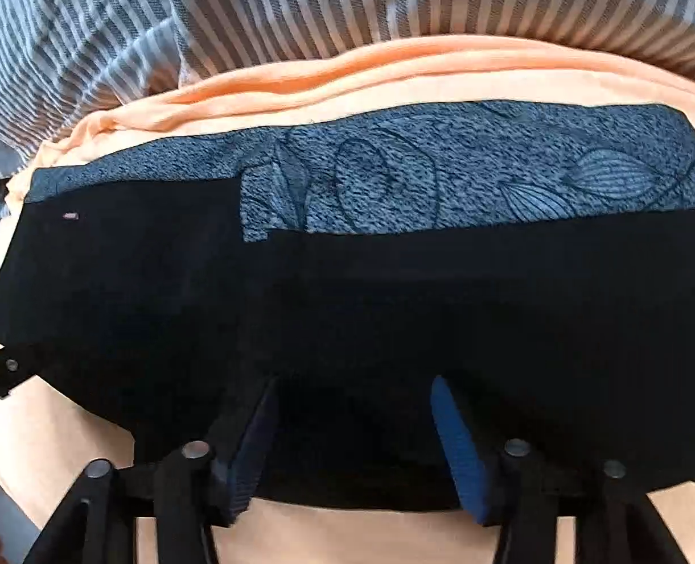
In this photo, of the point at [134, 34] and the point at [348, 540], the more distant one is the point at [134, 34].
In this photo, of the point at [295, 493] and the point at [355, 145], the more distant one is the point at [355, 145].
In this photo, of the point at [155, 120] and the point at [371, 273], the more distant one is the point at [155, 120].
The estimated distance from the point at [295, 493] to the point at [355, 145] is 174 millimeters.
The camera sees the point at [580, 216] at a depth of 139 millimeters.
